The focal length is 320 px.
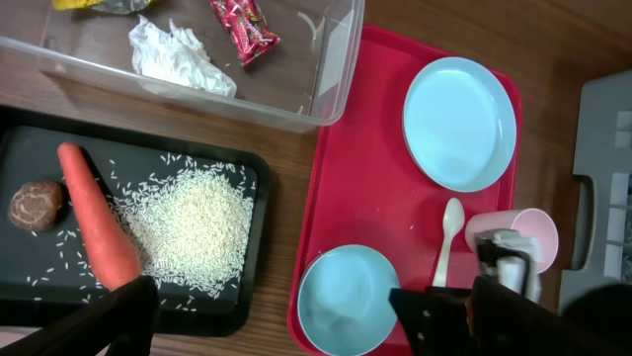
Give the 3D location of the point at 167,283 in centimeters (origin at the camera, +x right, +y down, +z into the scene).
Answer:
(-15.7, 10.9, 33.4)

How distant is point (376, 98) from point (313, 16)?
0.131 m

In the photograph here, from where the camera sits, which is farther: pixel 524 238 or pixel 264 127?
pixel 264 127

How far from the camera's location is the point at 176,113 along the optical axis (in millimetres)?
353

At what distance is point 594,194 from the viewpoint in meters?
0.476

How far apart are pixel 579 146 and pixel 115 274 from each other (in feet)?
2.178

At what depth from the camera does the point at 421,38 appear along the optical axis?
17.72 inches

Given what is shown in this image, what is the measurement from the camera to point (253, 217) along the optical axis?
1.193 ft

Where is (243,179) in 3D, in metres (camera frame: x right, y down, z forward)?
(-0.084, 0.000, 0.365)

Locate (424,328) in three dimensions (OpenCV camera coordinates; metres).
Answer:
(0.092, 0.128, 0.272)

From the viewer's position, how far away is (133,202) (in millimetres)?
331

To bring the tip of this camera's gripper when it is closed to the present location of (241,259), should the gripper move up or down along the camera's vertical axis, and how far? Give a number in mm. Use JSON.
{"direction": "down", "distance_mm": 56}

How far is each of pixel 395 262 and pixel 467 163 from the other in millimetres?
175

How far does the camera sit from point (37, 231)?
30.7cm

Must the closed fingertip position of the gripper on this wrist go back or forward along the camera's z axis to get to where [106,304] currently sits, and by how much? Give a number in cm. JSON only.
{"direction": "back", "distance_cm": 2.2}

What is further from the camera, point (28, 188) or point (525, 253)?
point (28, 188)

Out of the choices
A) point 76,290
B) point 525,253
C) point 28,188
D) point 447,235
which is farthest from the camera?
point 447,235

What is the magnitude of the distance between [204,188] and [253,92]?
0.408 feet

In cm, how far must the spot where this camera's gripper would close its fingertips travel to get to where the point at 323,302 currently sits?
30.5

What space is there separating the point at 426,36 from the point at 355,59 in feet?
0.671

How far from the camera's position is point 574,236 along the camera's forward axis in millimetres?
506

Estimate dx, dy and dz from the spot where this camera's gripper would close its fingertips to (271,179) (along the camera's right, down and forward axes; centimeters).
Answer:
(-5.0, -3.3, 26.4)

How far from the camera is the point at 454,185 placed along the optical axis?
0.430m

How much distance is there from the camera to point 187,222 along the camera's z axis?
344 millimetres

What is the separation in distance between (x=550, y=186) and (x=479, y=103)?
183 millimetres

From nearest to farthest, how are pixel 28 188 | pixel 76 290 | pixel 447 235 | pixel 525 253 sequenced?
pixel 525 253 → pixel 28 188 → pixel 76 290 → pixel 447 235

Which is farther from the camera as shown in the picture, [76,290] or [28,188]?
[76,290]
